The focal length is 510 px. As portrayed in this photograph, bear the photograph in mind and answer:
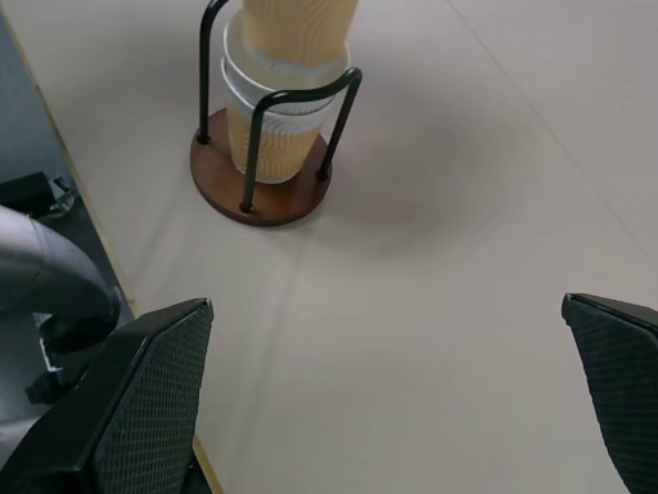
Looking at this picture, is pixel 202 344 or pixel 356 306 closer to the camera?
pixel 202 344

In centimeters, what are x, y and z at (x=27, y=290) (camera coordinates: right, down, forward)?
(-31.3, 4.5, 52.7)

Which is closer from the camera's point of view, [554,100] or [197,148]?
[197,148]

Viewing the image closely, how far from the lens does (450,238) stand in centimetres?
40.4

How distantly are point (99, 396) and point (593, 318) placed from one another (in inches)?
3.31

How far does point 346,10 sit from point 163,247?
0.19m

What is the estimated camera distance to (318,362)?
1.105 ft

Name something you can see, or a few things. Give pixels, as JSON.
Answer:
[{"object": "wire cup holder", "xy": [257, 184]}]

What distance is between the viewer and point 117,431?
6.3 cm

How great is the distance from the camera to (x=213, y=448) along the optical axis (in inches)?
11.80

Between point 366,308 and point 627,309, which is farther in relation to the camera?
point 366,308

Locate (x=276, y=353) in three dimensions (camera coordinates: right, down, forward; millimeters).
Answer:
(-34, 69, 333)

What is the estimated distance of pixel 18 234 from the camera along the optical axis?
50.7 centimetres

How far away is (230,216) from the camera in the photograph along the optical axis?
14.22 inches

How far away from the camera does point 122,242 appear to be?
0.34 metres

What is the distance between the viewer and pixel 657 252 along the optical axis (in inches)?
17.97

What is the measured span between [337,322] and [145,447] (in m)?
0.28

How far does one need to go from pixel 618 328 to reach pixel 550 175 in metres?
0.42
